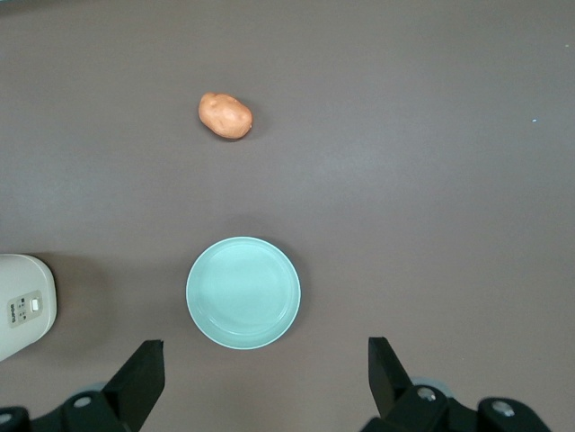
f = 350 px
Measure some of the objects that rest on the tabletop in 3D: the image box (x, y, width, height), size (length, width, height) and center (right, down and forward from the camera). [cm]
1. turquoise plate: [186, 237, 115, 112], [19.4, 19.4, 1.9], [-7.7, 13.6, 61.8] cm

